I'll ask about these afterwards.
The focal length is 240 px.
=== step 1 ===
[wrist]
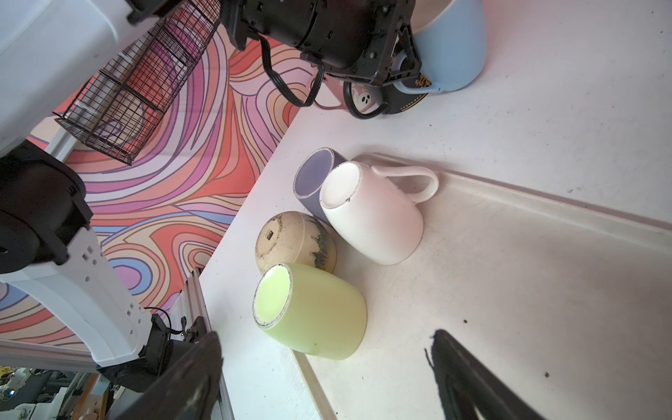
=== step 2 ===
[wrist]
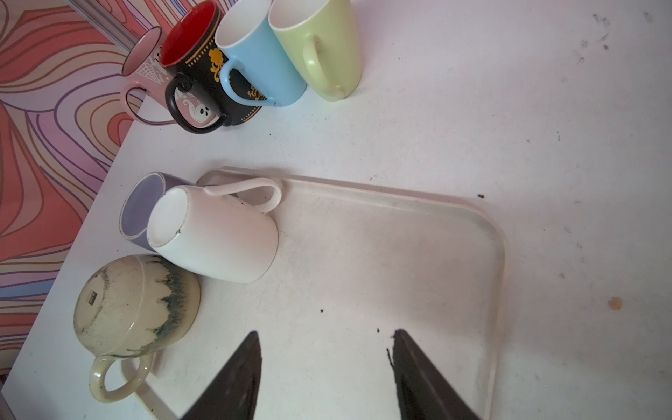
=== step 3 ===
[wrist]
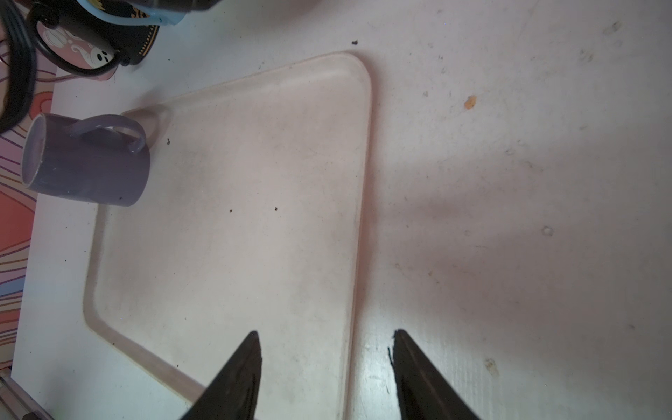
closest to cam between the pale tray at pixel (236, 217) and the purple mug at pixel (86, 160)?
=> the pale tray
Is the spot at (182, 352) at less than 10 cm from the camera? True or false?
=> false
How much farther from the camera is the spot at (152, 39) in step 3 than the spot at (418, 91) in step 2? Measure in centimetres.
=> 7.4 cm
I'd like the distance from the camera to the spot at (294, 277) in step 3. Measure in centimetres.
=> approximately 17.7 cm
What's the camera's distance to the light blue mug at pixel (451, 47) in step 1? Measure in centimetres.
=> approximately 25.9 cm
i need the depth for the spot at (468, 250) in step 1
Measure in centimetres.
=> approximately 22.0 cm
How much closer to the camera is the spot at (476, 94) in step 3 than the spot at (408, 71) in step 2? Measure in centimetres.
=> 13.4 cm
